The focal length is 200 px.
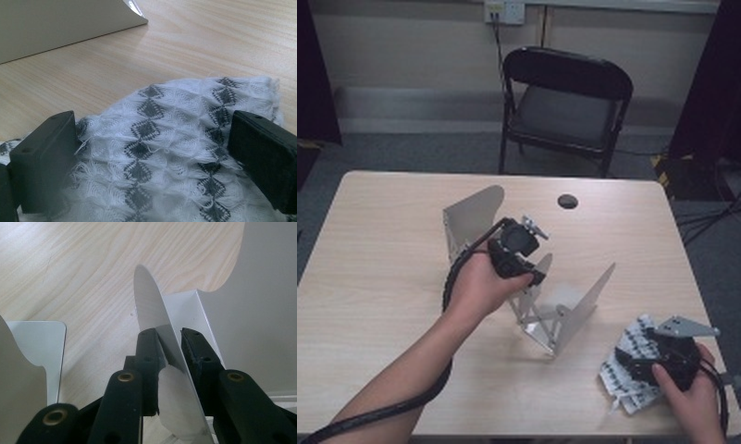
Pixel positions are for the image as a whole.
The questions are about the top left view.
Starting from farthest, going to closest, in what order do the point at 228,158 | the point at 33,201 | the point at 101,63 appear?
1. the point at 101,63
2. the point at 228,158
3. the point at 33,201

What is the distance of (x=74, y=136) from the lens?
0.266 ft

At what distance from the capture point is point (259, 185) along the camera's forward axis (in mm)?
73

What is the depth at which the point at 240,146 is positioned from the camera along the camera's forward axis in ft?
0.261

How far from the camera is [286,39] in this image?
0.150 m

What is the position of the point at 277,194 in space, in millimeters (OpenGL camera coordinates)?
(40, -27, -66)

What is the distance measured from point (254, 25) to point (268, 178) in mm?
131

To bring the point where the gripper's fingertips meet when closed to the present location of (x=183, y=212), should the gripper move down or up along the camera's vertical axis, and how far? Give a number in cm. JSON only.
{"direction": "down", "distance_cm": 3.4}

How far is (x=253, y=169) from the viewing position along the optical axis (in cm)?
7.5

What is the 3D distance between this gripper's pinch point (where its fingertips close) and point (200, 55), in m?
0.065

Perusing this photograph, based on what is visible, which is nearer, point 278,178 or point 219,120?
point 278,178

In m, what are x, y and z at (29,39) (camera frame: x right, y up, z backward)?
(-0.084, 0.051, -0.135)

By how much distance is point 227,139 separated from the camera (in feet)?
0.291

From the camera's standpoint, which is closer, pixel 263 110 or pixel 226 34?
pixel 263 110

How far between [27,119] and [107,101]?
5.0 cm

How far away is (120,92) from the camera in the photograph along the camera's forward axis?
12.7 cm

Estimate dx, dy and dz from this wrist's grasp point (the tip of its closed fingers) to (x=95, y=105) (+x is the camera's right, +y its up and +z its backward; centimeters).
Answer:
(-3.4, 1.0, -1.0)

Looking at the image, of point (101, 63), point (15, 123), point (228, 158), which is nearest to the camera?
point (228, 158)

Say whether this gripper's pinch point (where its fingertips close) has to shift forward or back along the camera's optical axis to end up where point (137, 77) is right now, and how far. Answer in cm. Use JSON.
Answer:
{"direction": "forward", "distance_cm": 2.1}

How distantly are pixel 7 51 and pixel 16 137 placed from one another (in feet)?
0.224

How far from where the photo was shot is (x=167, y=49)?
0.480ft

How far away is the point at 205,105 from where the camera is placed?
9.7 cm

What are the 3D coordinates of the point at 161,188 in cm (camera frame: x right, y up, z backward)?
(0.5, -3.1, -8.0)

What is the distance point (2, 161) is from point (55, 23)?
0.099m

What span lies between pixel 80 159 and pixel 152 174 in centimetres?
2.9

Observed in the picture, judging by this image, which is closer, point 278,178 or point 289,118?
point 278,178
